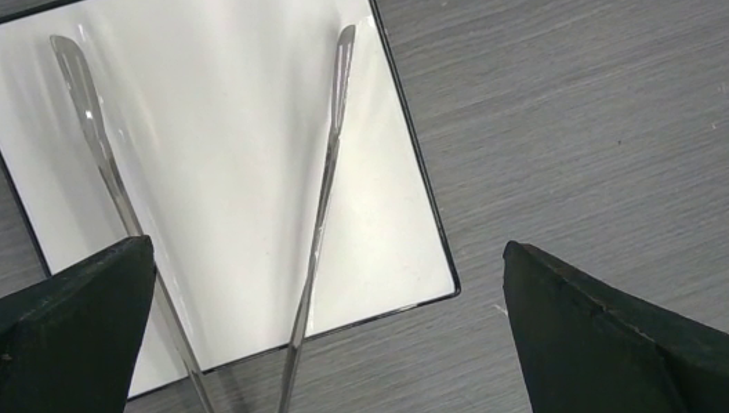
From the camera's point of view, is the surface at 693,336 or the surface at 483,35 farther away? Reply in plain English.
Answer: The surface at 483,35 is the farther one.
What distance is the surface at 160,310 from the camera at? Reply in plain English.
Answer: Close to 32.6 cm.
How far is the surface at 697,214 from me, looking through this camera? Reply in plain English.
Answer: It's roughly 38.0 cm from the lens.
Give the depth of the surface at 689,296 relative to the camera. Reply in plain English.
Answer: I'd say 39.1 cm.
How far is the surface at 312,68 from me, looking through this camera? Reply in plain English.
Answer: 31.7 cm from the camera.
